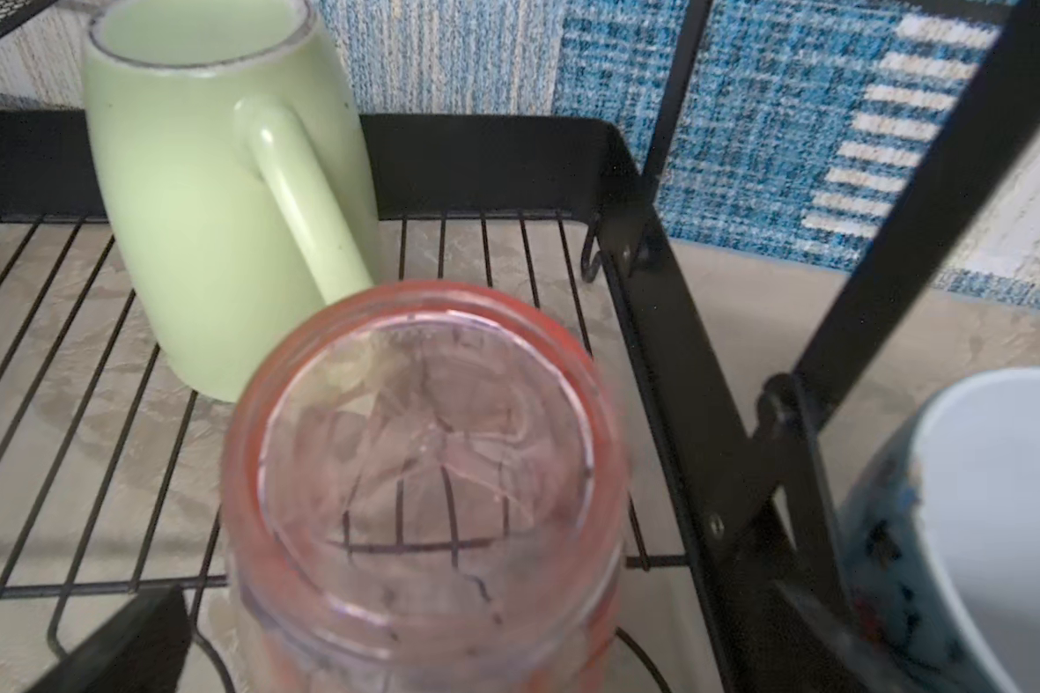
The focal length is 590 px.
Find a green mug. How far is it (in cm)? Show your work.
Pixel: (229, 154)
Edges: (108, 215), (364, 147)
Apparent size = √((364 - 108)² + (215 - 147)²) = 265 px
True size ≈ 7.1 cm
Distance = focal length × true size / apparent size = 590 × 7.1 / 265 = 15.8 cm
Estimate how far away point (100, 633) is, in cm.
8.0
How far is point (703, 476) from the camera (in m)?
0.172
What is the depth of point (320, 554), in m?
0.084
